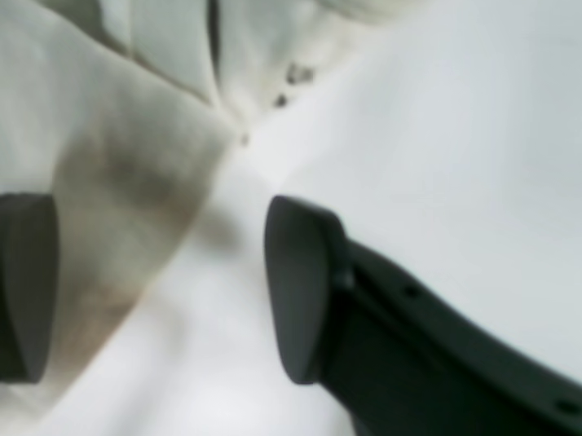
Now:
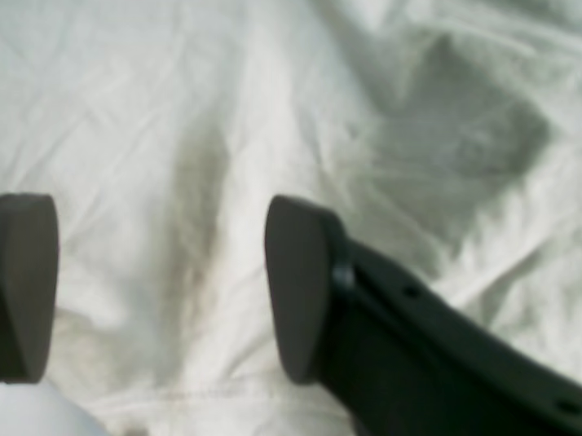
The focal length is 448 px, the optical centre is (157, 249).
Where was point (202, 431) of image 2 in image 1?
out of view
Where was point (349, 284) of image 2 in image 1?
on the gripper
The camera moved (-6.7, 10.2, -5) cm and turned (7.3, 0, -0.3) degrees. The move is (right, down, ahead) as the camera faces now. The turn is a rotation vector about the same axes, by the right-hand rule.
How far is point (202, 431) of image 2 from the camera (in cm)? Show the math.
Match in image 1: out of view, so can't triangulate
Depth by eye: about 20.3 cm
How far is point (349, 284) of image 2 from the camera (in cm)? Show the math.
Match in image 1: it moves with the camera, so can't triangulate
Depth by eye: about 7.7 cm
